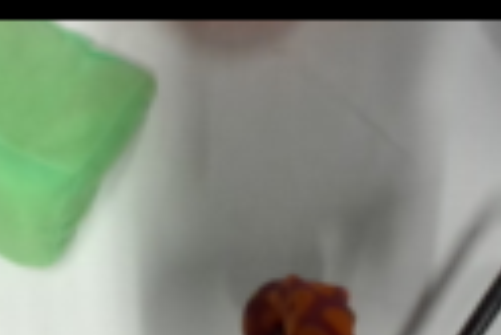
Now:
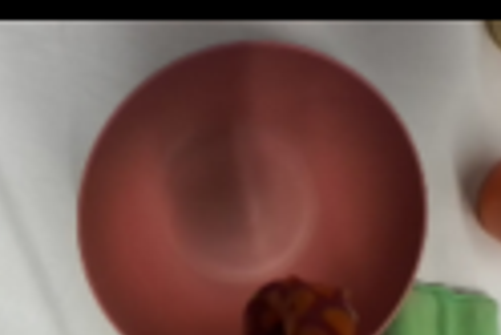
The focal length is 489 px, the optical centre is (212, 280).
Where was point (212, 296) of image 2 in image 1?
out of view
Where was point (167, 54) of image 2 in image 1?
out of view
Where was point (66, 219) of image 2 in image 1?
out of view
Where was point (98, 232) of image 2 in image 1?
out of view
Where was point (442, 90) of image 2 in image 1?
out of view
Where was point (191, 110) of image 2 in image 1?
out of view
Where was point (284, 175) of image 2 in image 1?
out of view
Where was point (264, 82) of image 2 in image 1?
out of view
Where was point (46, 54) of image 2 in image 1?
out of view
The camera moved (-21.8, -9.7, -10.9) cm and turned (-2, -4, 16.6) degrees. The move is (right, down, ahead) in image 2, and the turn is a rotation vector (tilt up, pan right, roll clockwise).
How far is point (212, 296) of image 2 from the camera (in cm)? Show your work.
Match in image 1: out of view, so can't triangulate
Depth ~ 31.0 cm
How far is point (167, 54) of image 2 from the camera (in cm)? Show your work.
Match in image 1: out of view, so can't triangulate
Depth ~ 27.8 cm
